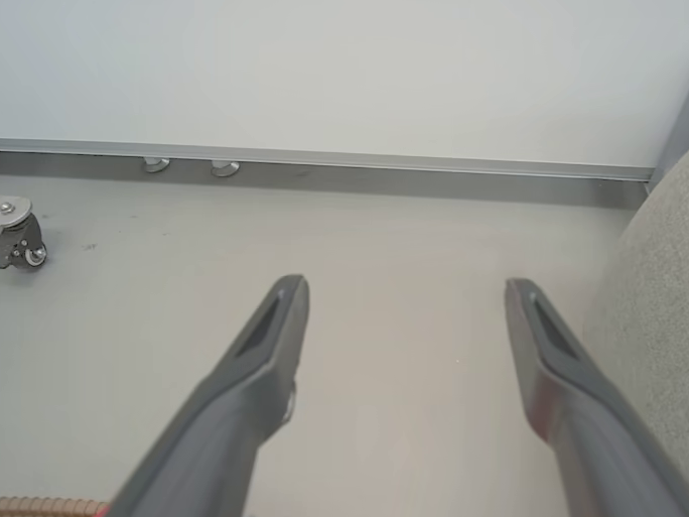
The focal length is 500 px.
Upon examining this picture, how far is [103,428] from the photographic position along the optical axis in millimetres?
454

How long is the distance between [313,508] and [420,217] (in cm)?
33.8

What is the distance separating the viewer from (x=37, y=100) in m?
0.59

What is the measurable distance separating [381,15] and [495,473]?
1.336 feet

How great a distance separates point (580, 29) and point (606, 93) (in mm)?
71

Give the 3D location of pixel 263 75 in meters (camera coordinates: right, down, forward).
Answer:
(-0.082, -0.189, 0.515)

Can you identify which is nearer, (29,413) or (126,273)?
(29,413)

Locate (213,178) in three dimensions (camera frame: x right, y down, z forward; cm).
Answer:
(-17.3, -10.7, 67.7)

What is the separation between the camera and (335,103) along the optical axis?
20.62 inches

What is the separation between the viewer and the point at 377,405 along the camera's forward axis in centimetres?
43.7

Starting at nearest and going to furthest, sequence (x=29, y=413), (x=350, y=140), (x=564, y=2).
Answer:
(x=564, y=2), (x=29, y=413), (x=350, y=140)

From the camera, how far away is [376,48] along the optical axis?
47.3cm

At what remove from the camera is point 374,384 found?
1.479 feet

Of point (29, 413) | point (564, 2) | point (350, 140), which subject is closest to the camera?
point (564, 2)

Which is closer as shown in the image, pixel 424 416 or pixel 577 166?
pixel 424 416

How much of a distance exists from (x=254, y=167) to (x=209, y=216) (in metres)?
0.10

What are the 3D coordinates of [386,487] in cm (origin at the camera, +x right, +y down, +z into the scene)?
(3.4, 17.9, 38.9)

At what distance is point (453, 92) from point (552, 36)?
0.341 feet

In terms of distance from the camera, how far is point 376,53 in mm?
476

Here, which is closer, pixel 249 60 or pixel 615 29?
pixel 615 29

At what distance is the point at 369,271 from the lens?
21.33 inches

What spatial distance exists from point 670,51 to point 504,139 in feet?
0.56

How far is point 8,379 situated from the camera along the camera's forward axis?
49.9 cm
